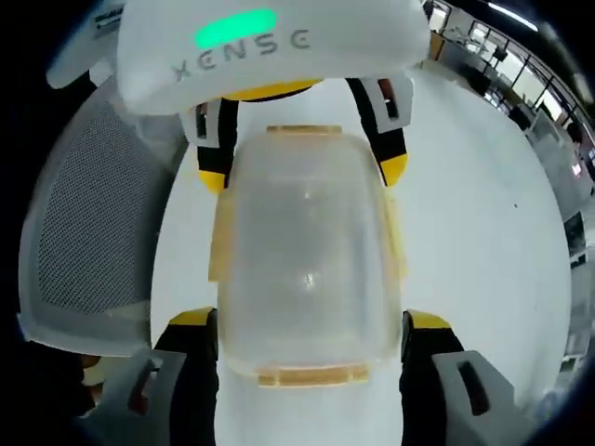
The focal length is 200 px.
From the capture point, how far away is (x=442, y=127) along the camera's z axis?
0.889ft

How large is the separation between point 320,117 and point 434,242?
22.6cm

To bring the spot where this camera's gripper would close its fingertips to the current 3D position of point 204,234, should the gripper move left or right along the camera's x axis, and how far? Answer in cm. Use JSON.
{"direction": "left", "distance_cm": 11.7}

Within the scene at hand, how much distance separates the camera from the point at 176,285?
0.551 feet

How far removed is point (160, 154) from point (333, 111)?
277 millimetres

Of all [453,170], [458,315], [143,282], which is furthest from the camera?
[453,170]

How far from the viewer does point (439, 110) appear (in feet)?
0.973

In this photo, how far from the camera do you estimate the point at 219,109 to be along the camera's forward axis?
79mm

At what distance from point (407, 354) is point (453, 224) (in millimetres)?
204

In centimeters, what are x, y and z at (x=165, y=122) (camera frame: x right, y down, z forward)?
(-22.5, -16.7, 22.5)

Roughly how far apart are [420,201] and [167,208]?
309 millimetres

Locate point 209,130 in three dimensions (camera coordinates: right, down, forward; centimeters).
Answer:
(-5.2, -5.2, 8.9)

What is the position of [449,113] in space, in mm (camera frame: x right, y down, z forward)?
(325, -252, 298)

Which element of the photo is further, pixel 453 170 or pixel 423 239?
pixel 453 170

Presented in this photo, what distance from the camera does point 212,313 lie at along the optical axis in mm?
91

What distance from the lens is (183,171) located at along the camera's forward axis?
0.719ft

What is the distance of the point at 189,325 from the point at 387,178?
14.7 cm

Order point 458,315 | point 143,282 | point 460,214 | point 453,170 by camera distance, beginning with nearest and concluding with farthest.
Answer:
point 458,315, point 143,282, point 460,214, point 453,170

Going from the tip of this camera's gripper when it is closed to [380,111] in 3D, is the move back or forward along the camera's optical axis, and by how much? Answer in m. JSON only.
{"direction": "back", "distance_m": 0.045}

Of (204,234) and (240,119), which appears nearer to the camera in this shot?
(204,234)

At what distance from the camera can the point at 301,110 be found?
260 millimetres

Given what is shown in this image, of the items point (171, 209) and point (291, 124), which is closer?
point (171, 209)

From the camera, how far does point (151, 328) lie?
148 millimetres

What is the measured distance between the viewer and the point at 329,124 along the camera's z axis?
0.818 feet

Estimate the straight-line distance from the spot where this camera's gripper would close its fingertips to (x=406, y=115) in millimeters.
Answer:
130

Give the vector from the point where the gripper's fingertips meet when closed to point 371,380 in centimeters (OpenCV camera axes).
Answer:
(5.3, 9.4, 1.1)

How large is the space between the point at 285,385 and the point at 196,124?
0.152m
